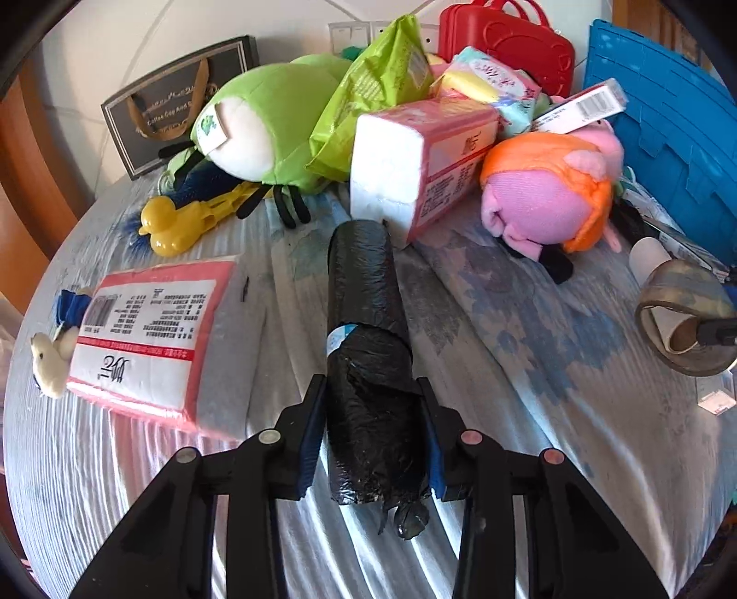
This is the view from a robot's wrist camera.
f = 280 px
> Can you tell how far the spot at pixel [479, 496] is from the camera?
54 mm
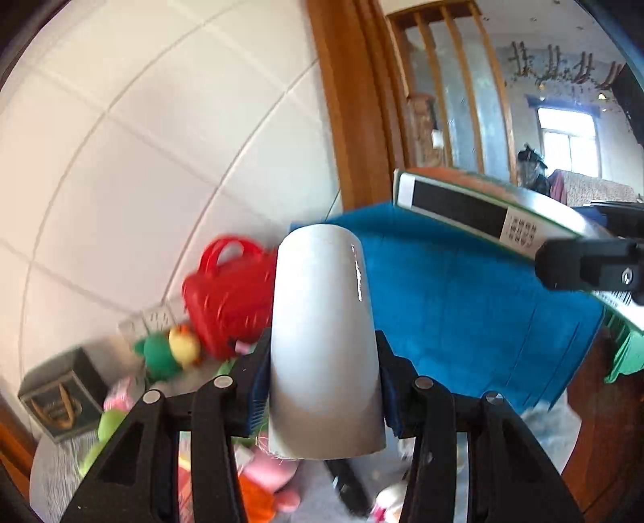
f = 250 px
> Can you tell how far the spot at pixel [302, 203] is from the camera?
833 mm
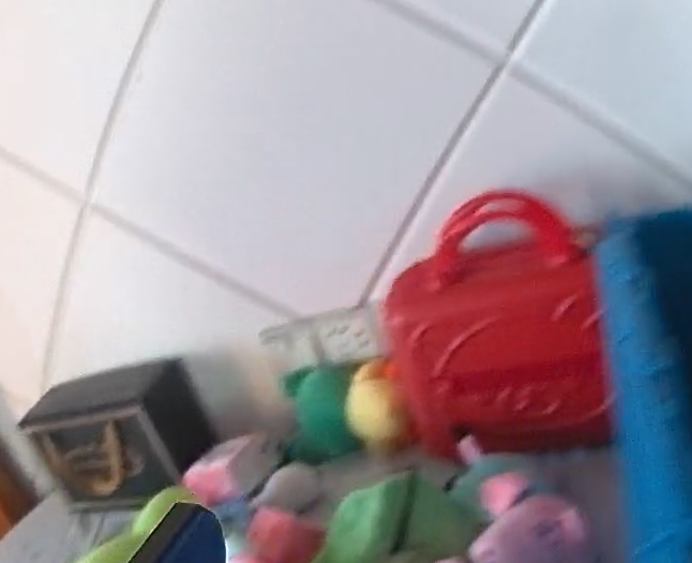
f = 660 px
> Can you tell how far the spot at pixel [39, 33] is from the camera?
805 mm
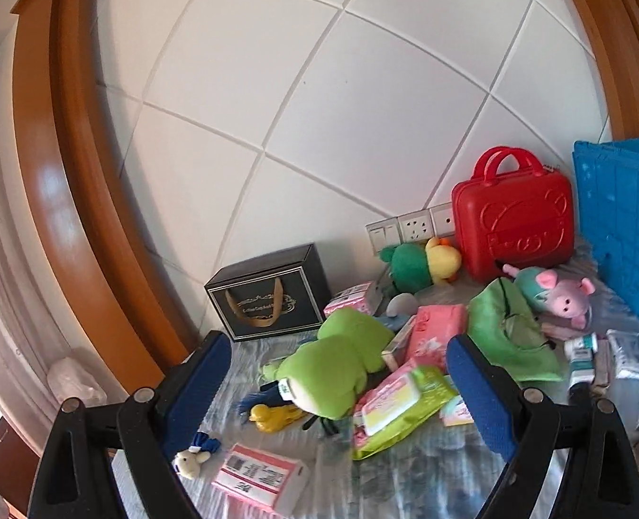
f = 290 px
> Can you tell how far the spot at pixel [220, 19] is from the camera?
524 mm
